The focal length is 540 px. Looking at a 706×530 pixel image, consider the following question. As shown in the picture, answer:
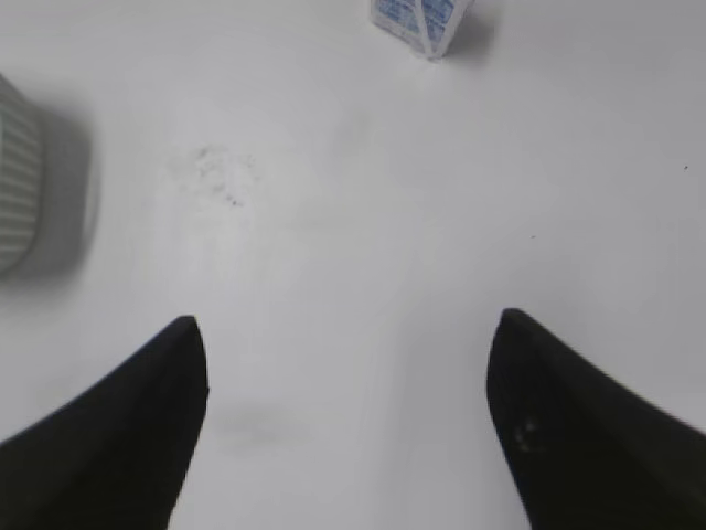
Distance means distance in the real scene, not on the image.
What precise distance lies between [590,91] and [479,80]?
82mm

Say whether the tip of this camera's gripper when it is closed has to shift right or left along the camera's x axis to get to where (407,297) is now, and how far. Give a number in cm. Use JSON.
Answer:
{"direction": "right", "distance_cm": 3.9}

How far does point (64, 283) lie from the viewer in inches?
15.09

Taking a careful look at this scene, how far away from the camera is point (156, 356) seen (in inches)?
3.87

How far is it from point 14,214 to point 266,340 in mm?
181

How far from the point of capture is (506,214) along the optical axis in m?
0.392

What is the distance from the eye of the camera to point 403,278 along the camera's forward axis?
1.275 ft

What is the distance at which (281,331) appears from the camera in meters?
0.385

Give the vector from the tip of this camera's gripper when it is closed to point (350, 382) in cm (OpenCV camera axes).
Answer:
(-0.2, 7.2, 26.3)

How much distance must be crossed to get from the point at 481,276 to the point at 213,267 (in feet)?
0.630

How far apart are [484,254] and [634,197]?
117mm

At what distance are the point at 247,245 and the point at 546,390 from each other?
1.037 ft

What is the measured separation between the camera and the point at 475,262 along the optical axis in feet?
1.281

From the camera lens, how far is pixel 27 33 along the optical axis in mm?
387

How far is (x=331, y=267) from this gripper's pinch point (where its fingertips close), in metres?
0.268

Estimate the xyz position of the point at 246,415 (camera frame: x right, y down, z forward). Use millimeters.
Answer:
(-76, 120, 382)

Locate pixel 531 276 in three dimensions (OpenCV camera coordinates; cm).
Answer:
(12.7, 2.3, 39.1)

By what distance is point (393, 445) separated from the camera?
0.383 meters

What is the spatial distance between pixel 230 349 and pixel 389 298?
0.391 ft

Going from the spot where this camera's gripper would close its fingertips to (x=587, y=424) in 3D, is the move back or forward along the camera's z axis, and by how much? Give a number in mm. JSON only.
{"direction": "back", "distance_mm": 43}

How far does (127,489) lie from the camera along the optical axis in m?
0.082

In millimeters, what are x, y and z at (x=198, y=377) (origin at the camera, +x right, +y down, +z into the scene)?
(-33, 28, 114)
